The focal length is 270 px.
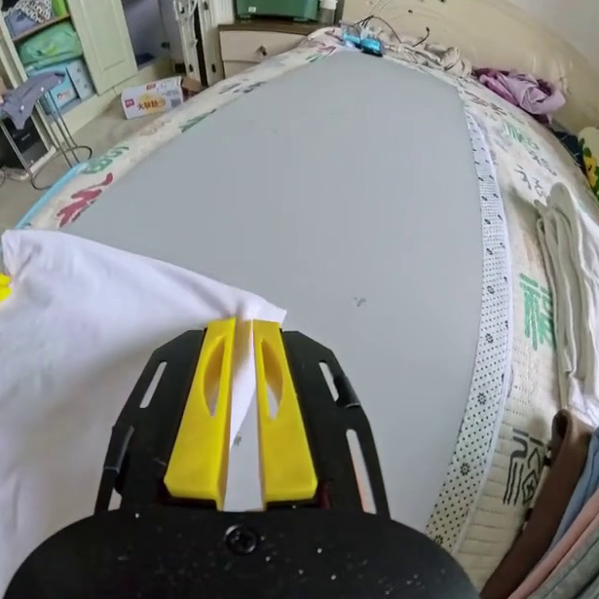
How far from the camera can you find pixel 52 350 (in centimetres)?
16.2

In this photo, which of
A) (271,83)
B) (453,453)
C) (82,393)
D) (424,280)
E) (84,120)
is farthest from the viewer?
(84,120)

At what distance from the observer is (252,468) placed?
0.161m

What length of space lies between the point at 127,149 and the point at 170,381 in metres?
0.510

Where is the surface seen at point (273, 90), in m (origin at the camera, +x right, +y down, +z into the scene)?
(-0.035, -0.472, 0.522)

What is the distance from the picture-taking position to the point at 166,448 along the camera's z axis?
0.058m

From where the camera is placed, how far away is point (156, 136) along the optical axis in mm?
417

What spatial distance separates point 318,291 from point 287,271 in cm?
3.5

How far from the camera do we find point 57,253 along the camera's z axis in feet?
0.639

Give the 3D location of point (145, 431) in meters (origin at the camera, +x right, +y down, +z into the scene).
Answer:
(-0.041, 0.036, 0.061)

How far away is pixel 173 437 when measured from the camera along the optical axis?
2.42 inches

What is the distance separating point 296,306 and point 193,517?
0.203 m

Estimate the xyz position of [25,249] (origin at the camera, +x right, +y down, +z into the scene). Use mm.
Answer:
(-285, -63, 193)

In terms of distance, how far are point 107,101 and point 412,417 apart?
263.1cm

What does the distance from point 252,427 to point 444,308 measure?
8.60 inches

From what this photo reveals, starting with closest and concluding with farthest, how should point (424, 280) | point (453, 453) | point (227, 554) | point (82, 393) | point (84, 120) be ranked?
point (227, 554) → point (82, 393) → point (453, 453) → point (424, 280) → point (84, 120)

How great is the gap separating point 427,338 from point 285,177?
0.247m

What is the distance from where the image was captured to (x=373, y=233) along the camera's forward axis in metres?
0.301

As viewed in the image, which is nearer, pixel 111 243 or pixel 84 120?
pixel 111 243

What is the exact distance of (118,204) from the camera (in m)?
0.282

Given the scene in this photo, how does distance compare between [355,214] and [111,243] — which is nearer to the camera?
[111,243]

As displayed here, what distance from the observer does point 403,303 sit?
10.23 inches

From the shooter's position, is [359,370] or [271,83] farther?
[271,83]
